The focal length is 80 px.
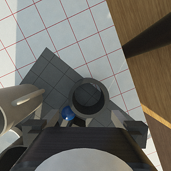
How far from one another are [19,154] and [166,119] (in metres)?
0.79

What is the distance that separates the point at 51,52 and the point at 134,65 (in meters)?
0.64

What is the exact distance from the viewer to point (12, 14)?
0.19 m

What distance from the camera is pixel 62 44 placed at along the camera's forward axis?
20.4 cm

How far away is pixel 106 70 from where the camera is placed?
0.22m

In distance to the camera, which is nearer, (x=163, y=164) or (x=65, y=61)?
(x=65, y=61)

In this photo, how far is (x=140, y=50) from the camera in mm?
350

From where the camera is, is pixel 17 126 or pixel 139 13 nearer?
pixel 17 126

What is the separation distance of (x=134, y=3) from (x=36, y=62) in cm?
57.7

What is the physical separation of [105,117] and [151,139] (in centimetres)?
17.5

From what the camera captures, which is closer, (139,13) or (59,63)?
(59,63)

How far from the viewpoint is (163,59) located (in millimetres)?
393

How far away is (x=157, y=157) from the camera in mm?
268

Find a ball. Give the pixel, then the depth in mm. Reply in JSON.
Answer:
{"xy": [67, 113], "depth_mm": 195}

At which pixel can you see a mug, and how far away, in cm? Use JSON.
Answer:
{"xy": [20, 110], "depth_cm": 14.6}

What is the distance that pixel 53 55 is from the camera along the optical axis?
8.17 inches

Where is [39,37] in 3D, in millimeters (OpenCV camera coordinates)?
(-118, -123, 200)

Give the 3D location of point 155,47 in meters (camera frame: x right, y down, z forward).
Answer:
(0.258, -0.140, 0.289)

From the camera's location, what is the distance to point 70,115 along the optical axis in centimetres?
19.6
